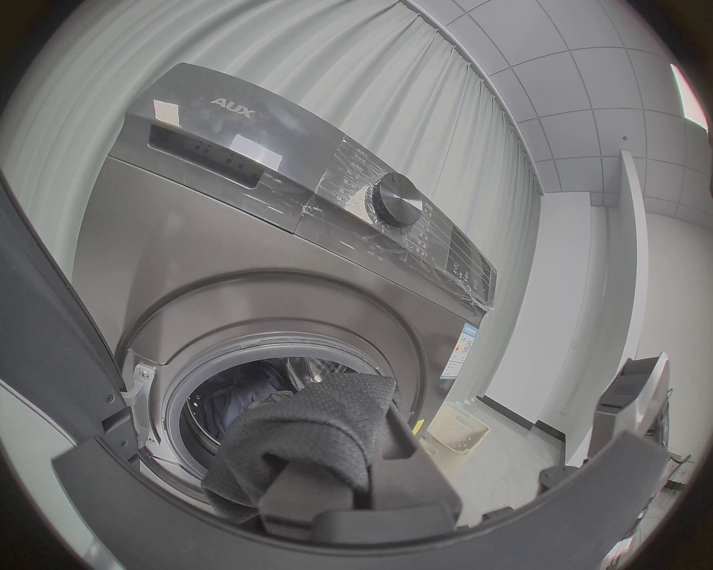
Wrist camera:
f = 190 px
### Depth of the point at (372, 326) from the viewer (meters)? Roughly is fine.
0.23

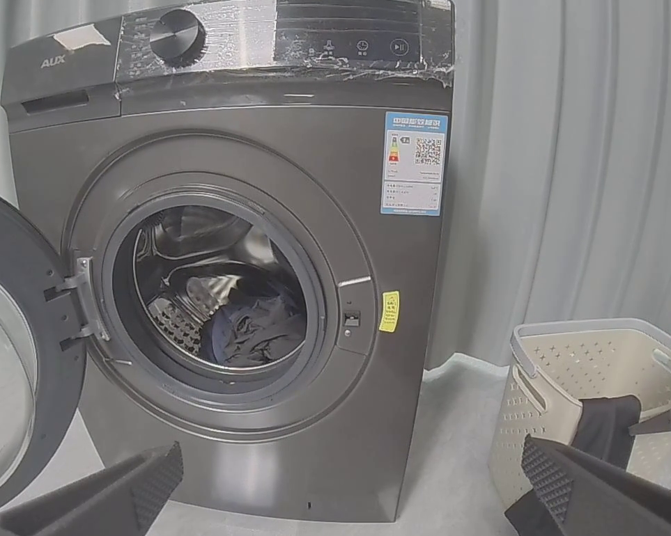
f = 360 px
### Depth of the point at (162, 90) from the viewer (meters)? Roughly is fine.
0.36

